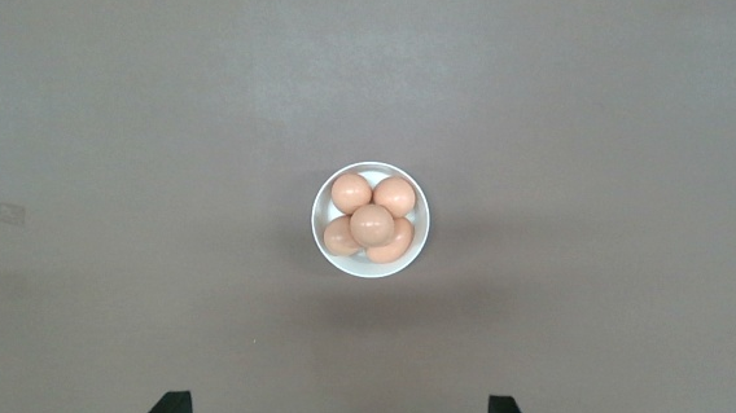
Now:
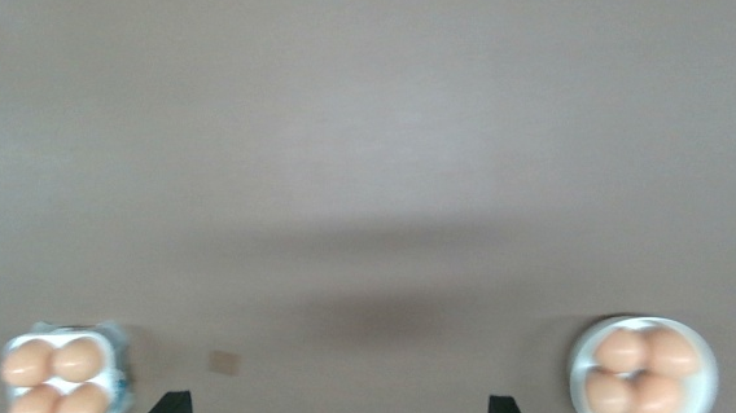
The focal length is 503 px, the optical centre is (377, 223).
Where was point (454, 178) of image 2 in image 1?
[212, 39]
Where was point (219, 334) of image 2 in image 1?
[6, 187]
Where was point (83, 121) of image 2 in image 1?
out of view
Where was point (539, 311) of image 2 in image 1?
[295, 165]
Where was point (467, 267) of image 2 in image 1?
[228, 124]
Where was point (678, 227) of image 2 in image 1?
[417, 87]
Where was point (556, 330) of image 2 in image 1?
[311, 183]
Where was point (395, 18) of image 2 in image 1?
out of view
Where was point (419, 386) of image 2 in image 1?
[191, 234]
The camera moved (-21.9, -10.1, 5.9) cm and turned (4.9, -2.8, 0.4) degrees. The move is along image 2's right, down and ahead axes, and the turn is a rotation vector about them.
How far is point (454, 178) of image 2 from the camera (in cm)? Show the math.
Same point in image 1: (212, 39)
Lens distortion: small
Corrected for the turn = (212, 39) rotated by (-4.9, 2.8, -0.4) degrees = (242, 90)
Shift in x = 242 − 454 = -212 px
Pixels from centre = 242 − 377 = -135 px
Depth = (focal length × move right − pixels from centre × move ahead) / shift = (503 × (-21.9) − (-135) × 5.9) / (-212) = (-11015.7 − (-796.5)) / (-212) = -10219.2 / (-212) = 48.2 cm
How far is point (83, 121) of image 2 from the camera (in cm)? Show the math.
Same point in image 1: out of view, so can't triangulate
Estimated depth ≈ 48.8 cm
